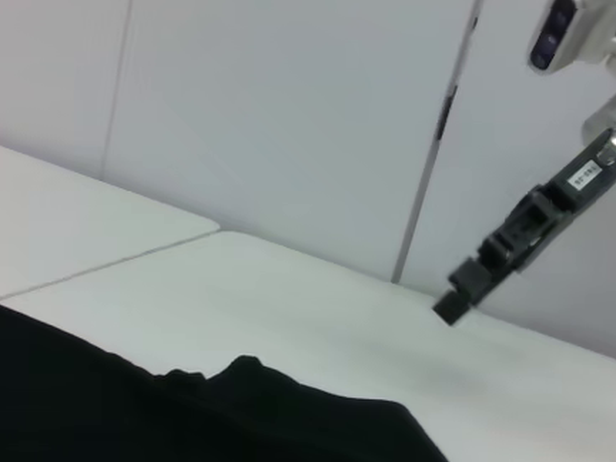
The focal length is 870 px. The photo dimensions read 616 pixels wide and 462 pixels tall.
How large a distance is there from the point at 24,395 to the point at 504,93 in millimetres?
580

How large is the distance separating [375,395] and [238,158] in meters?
0.427

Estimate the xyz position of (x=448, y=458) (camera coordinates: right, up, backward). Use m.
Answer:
(0.089, -0.145, -0.559)

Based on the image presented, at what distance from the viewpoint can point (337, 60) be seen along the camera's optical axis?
932mm

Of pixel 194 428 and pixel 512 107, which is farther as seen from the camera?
pixel 512 107

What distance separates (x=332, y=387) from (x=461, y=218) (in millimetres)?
346

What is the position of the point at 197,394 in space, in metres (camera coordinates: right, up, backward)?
(-0.068, -0.101, -0.530)

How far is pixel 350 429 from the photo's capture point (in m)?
0.550

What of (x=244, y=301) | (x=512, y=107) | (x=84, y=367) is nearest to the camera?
(x=84, y=367)

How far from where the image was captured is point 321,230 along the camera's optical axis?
3.171ft

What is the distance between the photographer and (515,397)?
2.289 ft

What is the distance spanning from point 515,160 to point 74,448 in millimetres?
581

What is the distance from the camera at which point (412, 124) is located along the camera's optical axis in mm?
918

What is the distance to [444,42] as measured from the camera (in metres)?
0.896

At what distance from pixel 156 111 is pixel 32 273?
0.362 metres

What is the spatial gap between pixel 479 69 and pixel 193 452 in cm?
55.5

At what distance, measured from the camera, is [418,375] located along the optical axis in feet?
2.263

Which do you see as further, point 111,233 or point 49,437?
point 111,233

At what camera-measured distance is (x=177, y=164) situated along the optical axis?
101.2 cm

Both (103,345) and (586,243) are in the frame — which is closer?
(103,345)

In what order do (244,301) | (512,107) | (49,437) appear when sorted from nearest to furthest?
(49,437) < (244,301) < (512,107)

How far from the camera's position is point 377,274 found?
94.9 centimetres

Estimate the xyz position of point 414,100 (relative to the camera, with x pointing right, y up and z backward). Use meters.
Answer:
(0.109, 0.134, -0.914)
